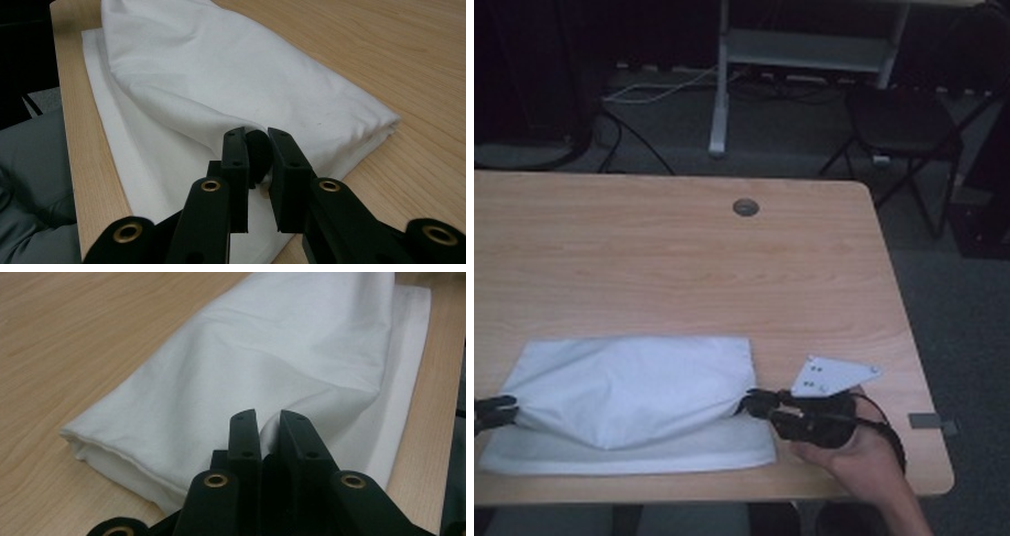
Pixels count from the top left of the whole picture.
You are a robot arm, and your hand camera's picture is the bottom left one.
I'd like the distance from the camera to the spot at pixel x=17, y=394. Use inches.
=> Approximately 9.0 inches.
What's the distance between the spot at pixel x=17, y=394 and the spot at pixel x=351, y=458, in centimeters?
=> Looks like 25.3 centimeters.
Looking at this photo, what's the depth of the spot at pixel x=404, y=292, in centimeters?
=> That's 32.1 centimeters.
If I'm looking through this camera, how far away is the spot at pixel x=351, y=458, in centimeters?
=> Looks like 17.2 centimeters.
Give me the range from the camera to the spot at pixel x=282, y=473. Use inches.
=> Estimated at 3.5 inches.
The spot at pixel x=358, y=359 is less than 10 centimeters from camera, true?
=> No.
